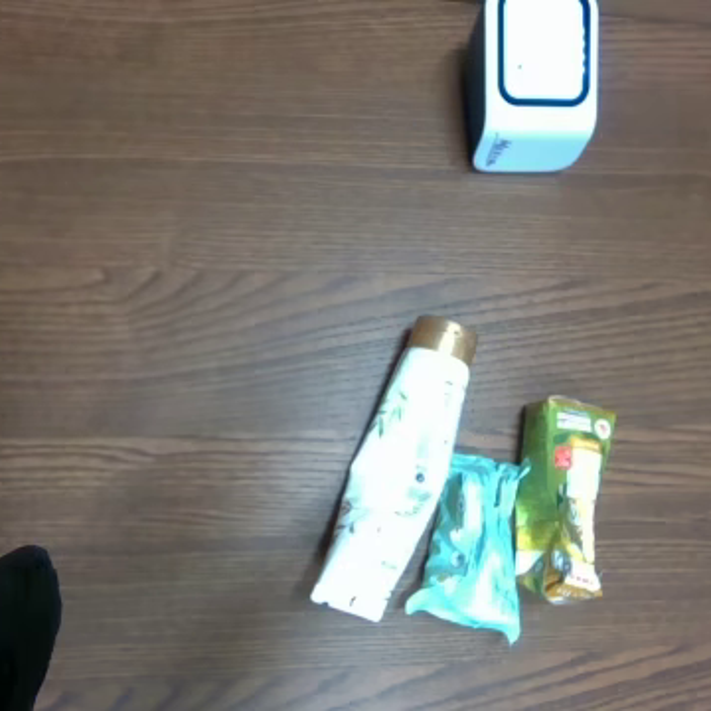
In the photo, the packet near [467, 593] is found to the right of the gripper.
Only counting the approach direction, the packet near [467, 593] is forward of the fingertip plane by 0.242 metres.
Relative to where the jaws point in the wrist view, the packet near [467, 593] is 0.256 metres down.
